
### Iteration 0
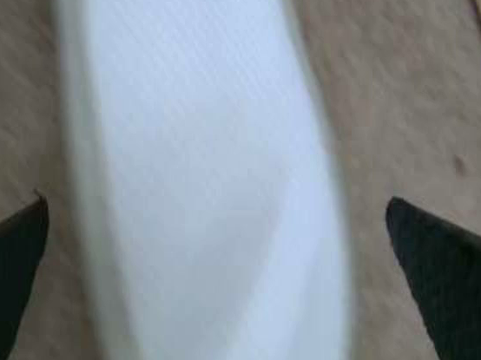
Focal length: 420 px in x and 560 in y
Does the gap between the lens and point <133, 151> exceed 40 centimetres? No

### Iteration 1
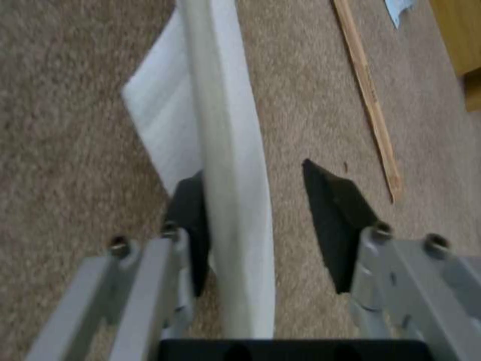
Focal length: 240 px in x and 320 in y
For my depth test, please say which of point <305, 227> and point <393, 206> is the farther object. Point <393, 206>

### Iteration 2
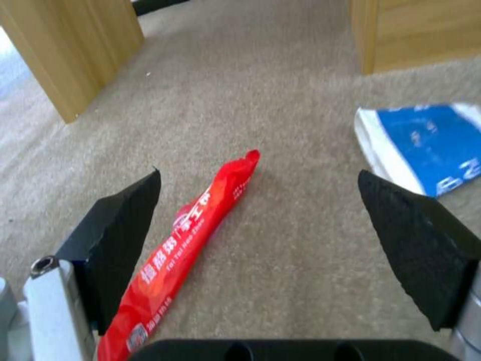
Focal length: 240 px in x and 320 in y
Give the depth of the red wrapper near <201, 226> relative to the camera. 29.6 centimetres
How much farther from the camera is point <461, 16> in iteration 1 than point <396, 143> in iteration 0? 26.3 centimetres

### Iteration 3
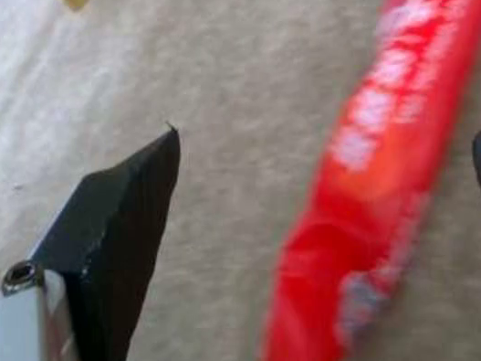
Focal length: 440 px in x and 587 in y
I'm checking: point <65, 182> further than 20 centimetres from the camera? Yes
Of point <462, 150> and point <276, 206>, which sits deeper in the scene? Point <276, 206>

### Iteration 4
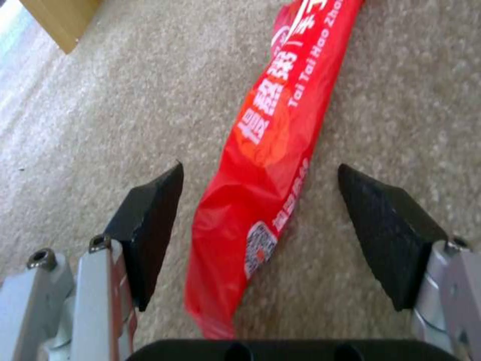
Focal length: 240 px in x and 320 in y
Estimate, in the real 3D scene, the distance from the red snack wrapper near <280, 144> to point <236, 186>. 2.8 centimetres
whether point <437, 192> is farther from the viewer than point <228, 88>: No
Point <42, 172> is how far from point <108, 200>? 16.0 centimetres
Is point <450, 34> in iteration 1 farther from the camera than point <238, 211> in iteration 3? Yes

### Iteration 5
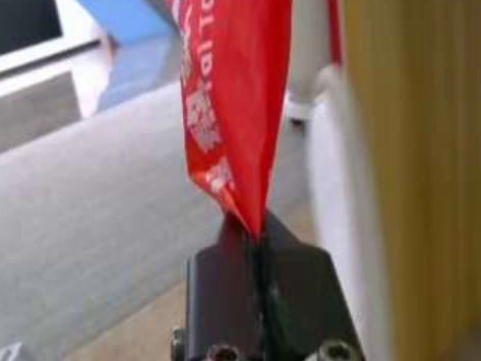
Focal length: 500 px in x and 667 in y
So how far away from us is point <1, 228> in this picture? 181.1 centimetres
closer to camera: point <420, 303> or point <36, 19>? Point <420, 303>
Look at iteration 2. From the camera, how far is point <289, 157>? 35.4 centimetres
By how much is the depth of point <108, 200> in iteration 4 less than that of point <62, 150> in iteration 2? 34.3 centimetres
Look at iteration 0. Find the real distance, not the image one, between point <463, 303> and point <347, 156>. 20.6 centimetres
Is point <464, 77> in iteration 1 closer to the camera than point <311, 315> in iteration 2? No
